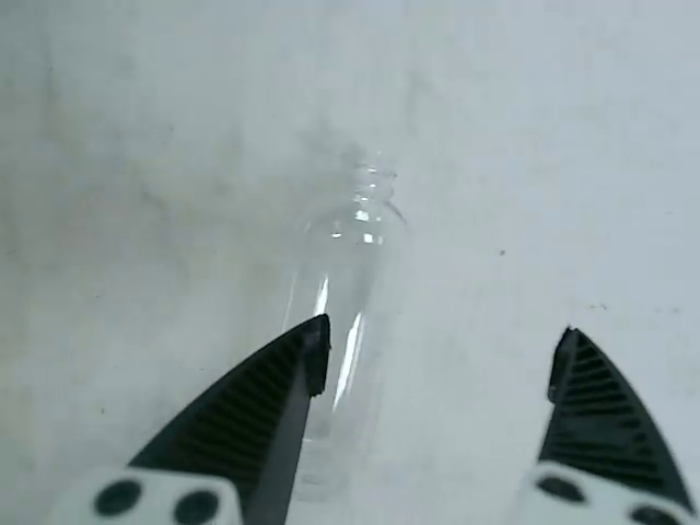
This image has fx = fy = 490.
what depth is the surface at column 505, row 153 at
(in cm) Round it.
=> 22
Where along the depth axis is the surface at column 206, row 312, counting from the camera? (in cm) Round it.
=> 20
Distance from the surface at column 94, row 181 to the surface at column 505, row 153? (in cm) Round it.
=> 17
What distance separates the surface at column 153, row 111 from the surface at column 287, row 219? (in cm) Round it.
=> 7
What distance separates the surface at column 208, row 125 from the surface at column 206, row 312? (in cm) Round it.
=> 8
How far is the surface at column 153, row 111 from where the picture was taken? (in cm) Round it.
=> 19
